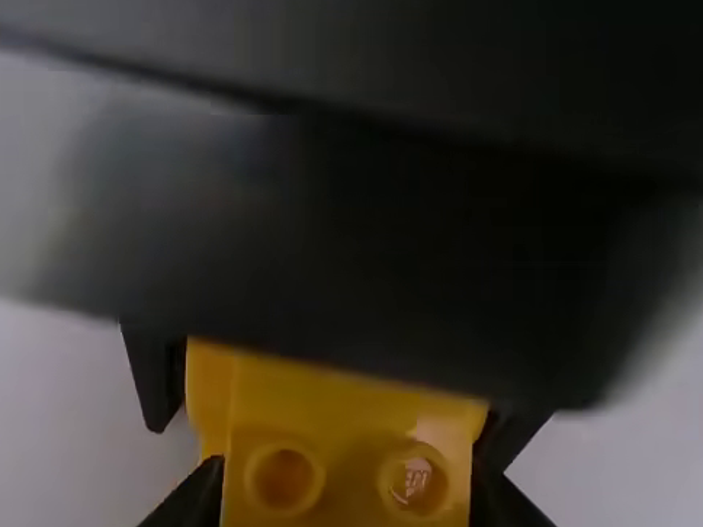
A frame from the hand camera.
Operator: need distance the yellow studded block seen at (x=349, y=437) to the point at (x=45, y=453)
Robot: About 8.1 cm.
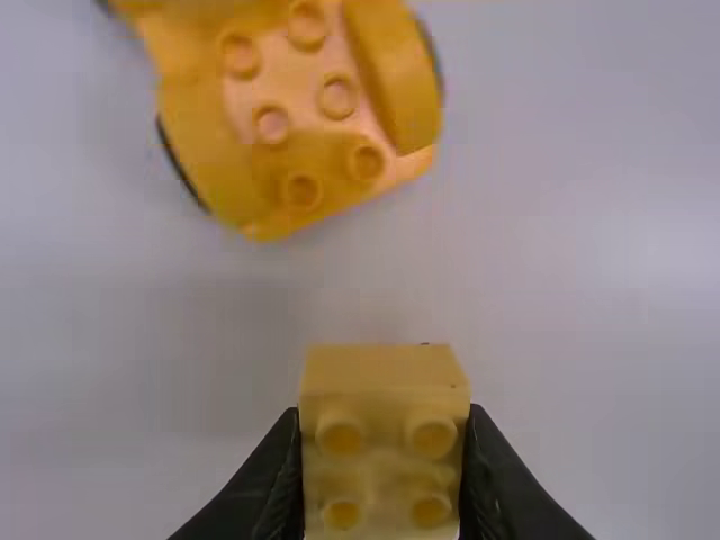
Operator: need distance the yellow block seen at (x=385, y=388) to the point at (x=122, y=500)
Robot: About 10.7 cm.
